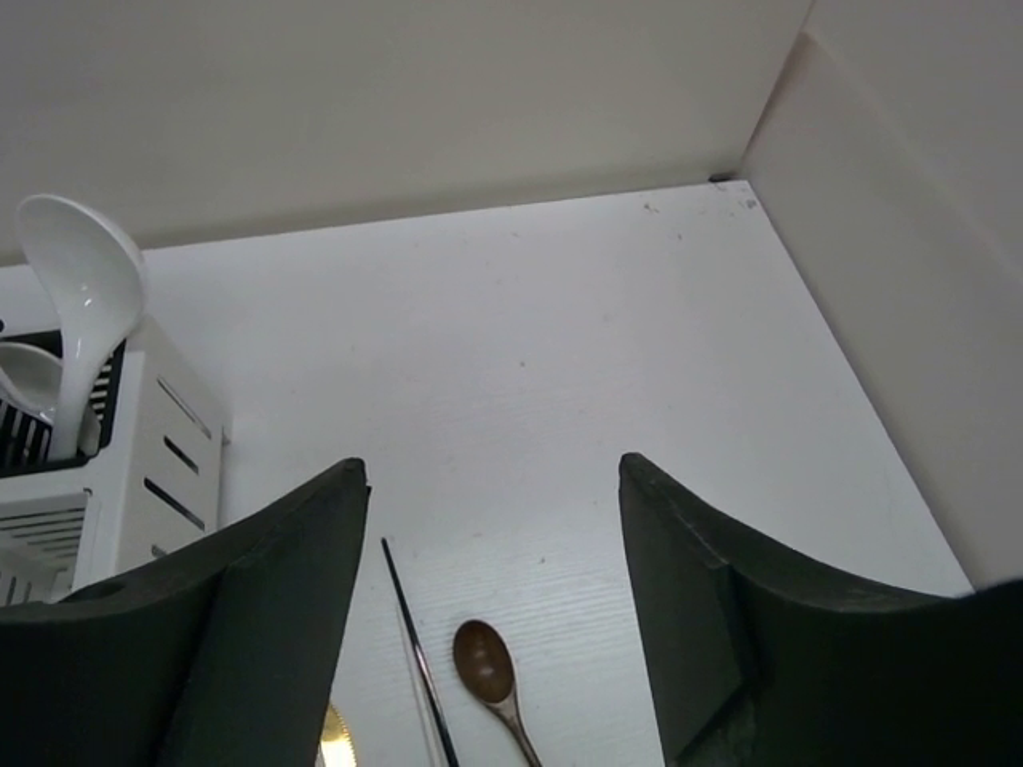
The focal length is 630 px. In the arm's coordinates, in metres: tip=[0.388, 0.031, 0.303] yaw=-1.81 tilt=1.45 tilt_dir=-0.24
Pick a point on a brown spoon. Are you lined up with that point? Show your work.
Brown spoon: at (485, 667)
Going straight down, the gripper lands at: (490, 664)
Gap right in the image ≈ -0.003 m
Gap up in the image ≈ -0.001 m
Image right, in the arm's axes = (cos(yaw), sin(yaw)) = (cos(-1.81), sin(-1.81)) = (-0.237, -0.972)
Image up, in the arm's axes = (-sin(yaw), cos(yaw)) = (0.972, -0.237)
Move = gap right × image right + gap up × image up = -0.003 × (-0.237, -0.972) + (-0.001) × (0.972, -0.237) = (0.000, 0.003) m
Target = tip + move = (0.388, 0.031) + (0.000, 0.003) = (0.388, 0.034) m
Length of the move = √(0.000² + 0.003²) = 0.003 m
Lined up (within 0.02 m)? 0.003 < 0.02, so yes
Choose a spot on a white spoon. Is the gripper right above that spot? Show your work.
White spoon: at (83, 256)
Going straight down, the gripper lands at: (490, 664)
Gap right in the image ≈ -0.199 m
Gap up in the image ≈ 0.153 m
Image right, in the arm's axes = (cos(yaw), sin(yaw)) = (cos(-1.81), sin(-1.81)) = (-0.237, -0.972)
Image up, in the arm's axes = (-sin(yaw), cos(yaw)) = (0.972, -0.237)
Move = gap right × image right + gap up × image up = -0.199 × (-0.237, -0.972) + 0.153 × (0.972, -0.237) = (0.196, 0.157) m
Target = tip + move = (0.388, 0.031) + (0.196, 0.157) = (0.584, 0.188) m
Length of the move = √(0.196² + 0.157²) = 0.251 m
Lined up (within 0.02 m)? 0.251 ≥ 0.02, so no
